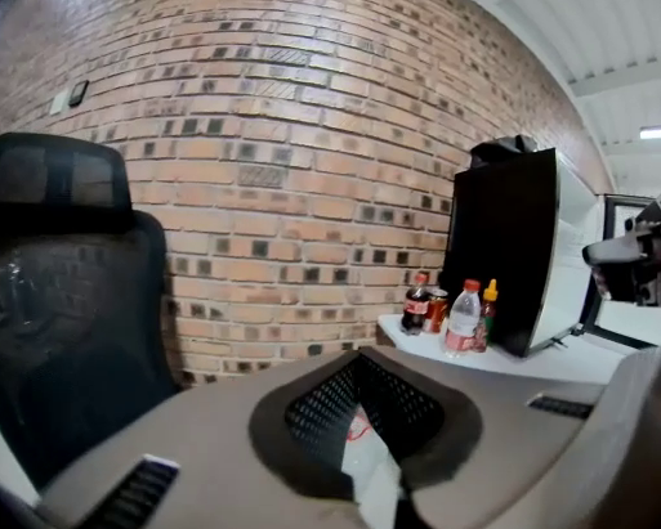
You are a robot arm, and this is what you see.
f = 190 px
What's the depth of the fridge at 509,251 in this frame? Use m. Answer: 0.346 m.
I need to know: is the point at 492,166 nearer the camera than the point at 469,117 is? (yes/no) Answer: Yes.
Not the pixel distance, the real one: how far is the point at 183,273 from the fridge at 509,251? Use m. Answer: 0.801 m.
